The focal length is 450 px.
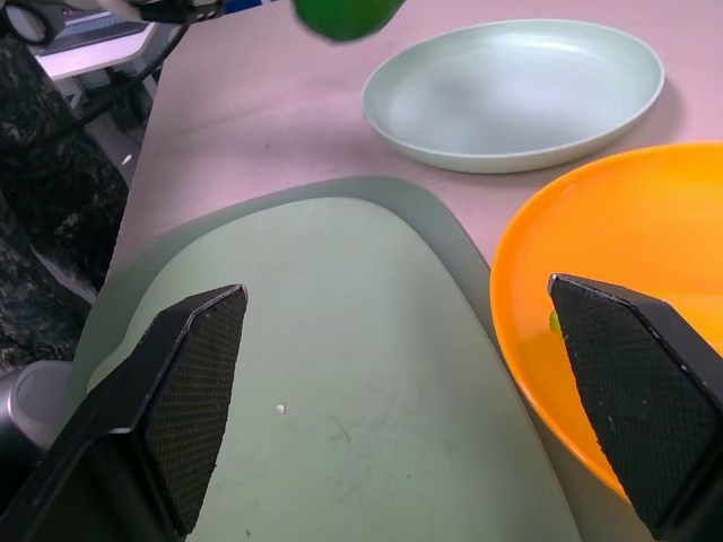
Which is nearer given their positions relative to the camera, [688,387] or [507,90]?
[688,387]

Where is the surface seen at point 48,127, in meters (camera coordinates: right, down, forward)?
(-0.398, -0.187, 0.569)

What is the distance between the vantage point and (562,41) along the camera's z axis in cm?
33.7

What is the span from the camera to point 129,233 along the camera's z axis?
30.3 cm

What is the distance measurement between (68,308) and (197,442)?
60.7 cm

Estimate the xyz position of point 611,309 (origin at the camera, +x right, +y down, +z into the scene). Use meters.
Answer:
(0.045, 0.007, 0.078)

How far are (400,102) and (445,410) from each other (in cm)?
25.0

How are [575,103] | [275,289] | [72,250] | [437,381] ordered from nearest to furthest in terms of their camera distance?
[437,381] → [275,289] → [575,103] → [72,250]

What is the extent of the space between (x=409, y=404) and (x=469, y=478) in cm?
3.4

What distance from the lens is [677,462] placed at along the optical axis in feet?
0.206

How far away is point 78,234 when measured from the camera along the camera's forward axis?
0.648m

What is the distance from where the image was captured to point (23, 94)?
53.3 centimetres

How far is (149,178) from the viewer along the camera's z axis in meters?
0.348

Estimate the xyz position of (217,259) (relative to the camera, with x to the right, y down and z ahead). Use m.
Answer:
(-0.079, -0.007, 0.254)

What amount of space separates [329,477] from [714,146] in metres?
0.235

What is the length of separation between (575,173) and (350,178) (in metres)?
0.130

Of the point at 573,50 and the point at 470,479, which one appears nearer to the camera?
the point at 470,479

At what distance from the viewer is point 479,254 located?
0.720 feet

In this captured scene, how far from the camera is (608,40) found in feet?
1.017

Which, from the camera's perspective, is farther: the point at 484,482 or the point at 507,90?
the point at 507,90

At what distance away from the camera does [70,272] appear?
650 mm

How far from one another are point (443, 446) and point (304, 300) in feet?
0.317

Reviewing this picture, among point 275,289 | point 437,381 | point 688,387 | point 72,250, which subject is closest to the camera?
point 688,387
